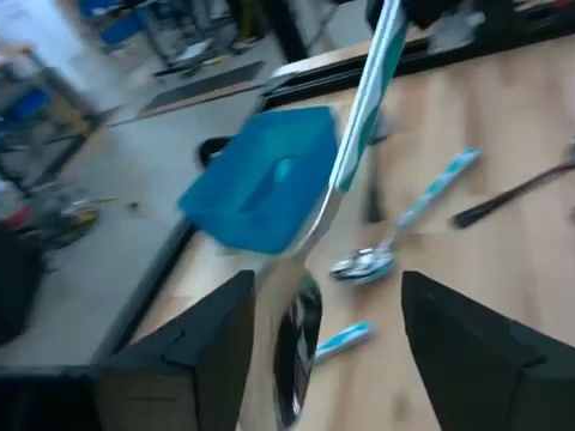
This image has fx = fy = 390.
> If the hand sits mid-frame, which side of it, left or right, has more room to spare because of the light blue striped handle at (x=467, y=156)?
Left
> After giving the photo a quarter turn to the left, is the gripper below or above the light blue striped handle?
Below
